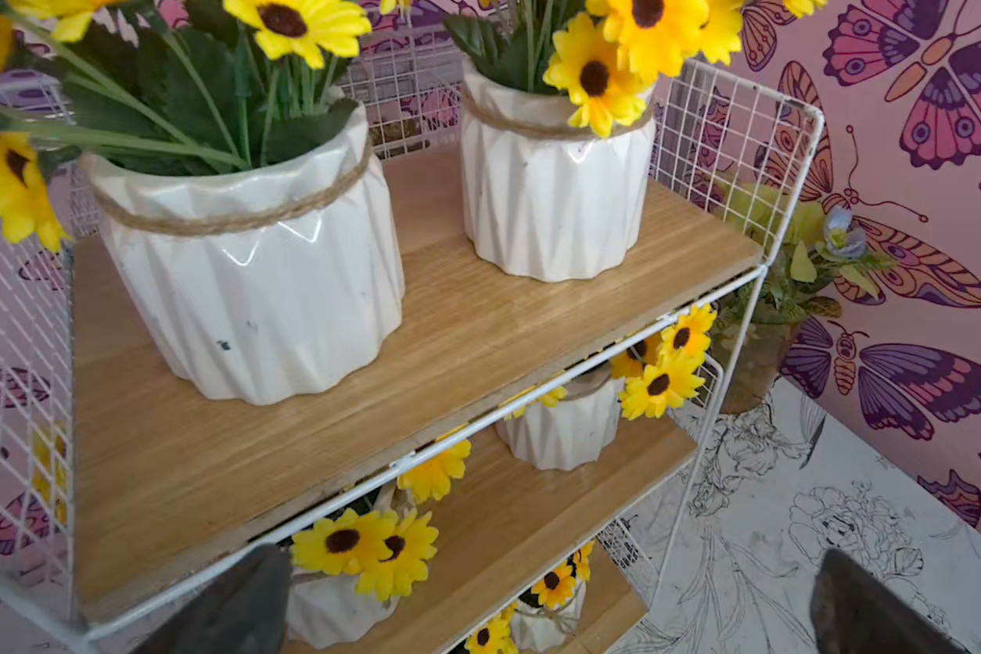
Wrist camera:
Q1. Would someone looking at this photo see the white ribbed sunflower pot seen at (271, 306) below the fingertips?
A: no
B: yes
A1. A: no

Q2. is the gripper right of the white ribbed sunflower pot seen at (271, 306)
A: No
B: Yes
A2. B: Yes

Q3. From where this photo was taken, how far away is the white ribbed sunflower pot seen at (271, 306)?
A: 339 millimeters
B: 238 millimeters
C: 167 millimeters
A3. C: 167 millimeters

